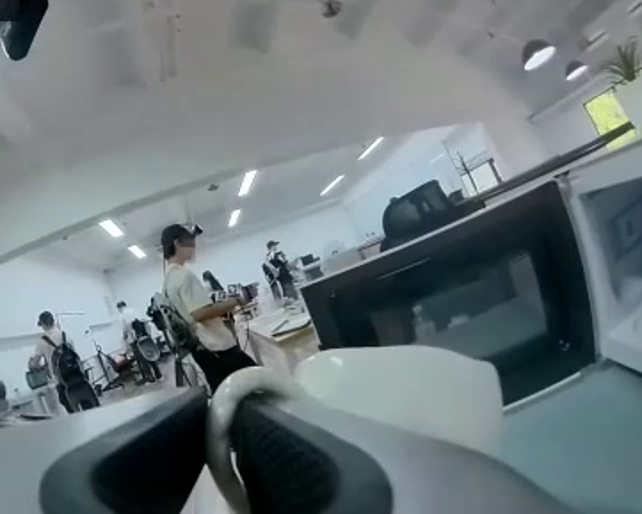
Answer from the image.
is the surface at (68, 144) behind the surface at (324, 123) depth-wise
a: No
b: Yes
a: No
Ranking the surface at (370, 344) and the surface at (86, 88) by distance from the camera, which comes out farther?
a: the surface at (86, 88)
b: the surface at (370, 344)
a: the surface at (86, 88)
The surface at (109, 194): less than 2.9 m from camera?
a: Yes
b: No
a: Yes
In this photo, does the surface at (61, 164) lie less than 0.8 m from the point the shot was taken from?
a: No
b: Yes
a: No
Is the surface at (11, 253) less than 0.6 m away from where the picture was taken?
a: No
b: Yes
a: No
Between the surface at (370, 344) and the surface at (68, 144), what's the distance?
a: 1.62 m
b: 3.04 m
c: 0.87 m
b: 3.04 m
